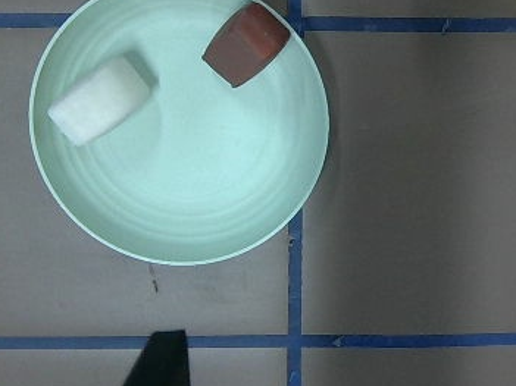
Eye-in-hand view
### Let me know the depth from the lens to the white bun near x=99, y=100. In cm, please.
43.6 cm

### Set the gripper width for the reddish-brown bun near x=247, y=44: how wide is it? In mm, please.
39 mm

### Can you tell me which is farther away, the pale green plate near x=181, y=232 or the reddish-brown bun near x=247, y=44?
The pale green plate

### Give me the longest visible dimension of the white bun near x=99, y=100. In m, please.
0.059 m

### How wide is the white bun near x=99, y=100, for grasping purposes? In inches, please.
1.5 in

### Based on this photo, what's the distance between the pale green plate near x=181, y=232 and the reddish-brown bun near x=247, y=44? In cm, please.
15.4 cm

